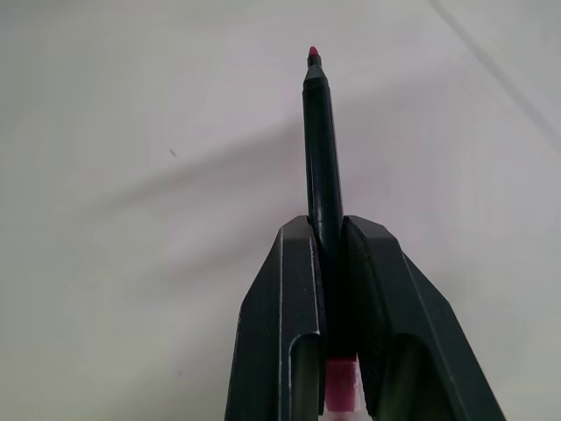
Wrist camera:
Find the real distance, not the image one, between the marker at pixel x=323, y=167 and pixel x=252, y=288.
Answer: Approx. 43 millimeters
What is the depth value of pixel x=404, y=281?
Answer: Approx. 64 millimeters
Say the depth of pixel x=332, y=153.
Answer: Approx. 98 millimeters
